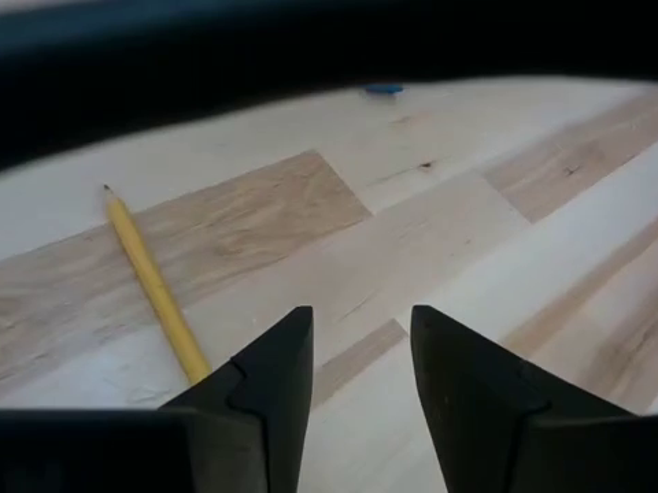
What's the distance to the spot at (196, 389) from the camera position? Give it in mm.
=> 65 millimeters
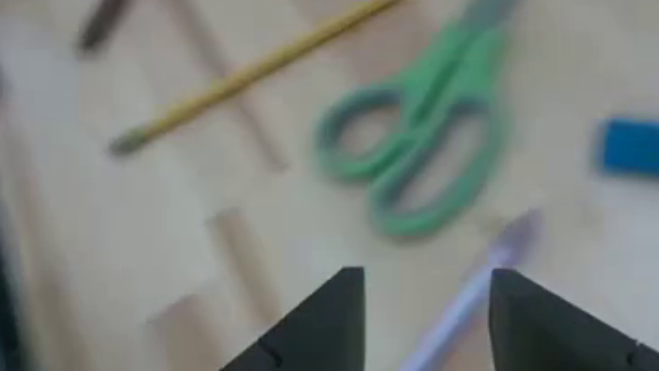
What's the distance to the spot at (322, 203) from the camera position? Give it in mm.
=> 255 millimeters
